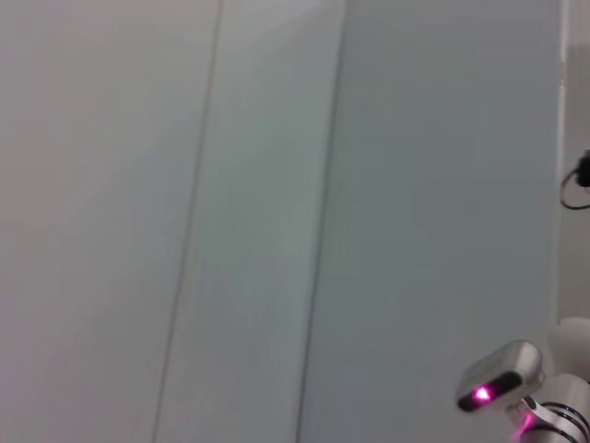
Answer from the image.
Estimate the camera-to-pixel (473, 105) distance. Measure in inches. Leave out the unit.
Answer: 37.9
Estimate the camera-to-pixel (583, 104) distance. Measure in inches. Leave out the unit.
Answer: 69.7
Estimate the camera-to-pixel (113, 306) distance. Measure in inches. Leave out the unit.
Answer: 22.9
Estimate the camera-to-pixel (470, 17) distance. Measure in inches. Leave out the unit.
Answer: 39.3
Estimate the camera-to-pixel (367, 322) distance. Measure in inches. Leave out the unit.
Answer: 38.1
